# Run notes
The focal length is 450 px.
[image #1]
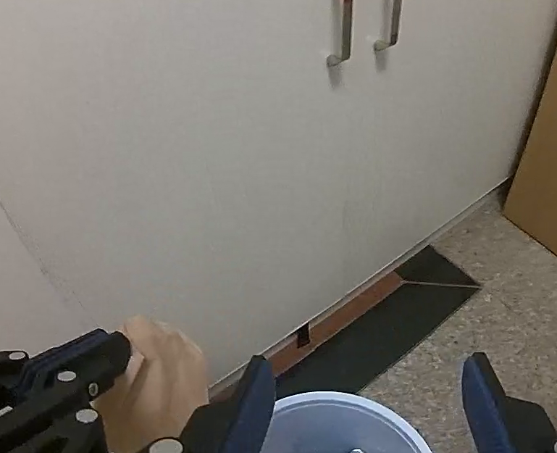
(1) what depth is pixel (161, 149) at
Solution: I'd say 38.6 cm.
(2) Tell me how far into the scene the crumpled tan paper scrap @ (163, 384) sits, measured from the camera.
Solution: About 18.3 cm from the camera.
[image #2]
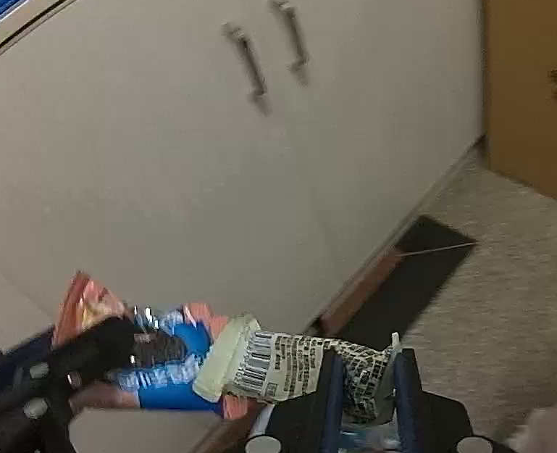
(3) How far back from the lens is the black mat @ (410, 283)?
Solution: The camera is 88.5 cm from the black mat @ (410, 283).
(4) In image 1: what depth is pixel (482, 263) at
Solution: That's 88.5 cm.
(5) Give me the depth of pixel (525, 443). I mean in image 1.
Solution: Depth: 6.9 cm.
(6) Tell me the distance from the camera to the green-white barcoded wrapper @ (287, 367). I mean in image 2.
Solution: Roughly 12.9 cm from the viewpoint.
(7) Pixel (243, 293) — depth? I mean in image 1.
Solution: Around 59.0 cm.
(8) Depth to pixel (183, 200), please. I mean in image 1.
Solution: Approximately 43.5 cm.
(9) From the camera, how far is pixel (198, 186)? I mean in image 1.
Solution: About 43.9 cm from the camera.
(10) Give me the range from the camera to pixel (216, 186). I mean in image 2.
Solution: 54.2 cm.
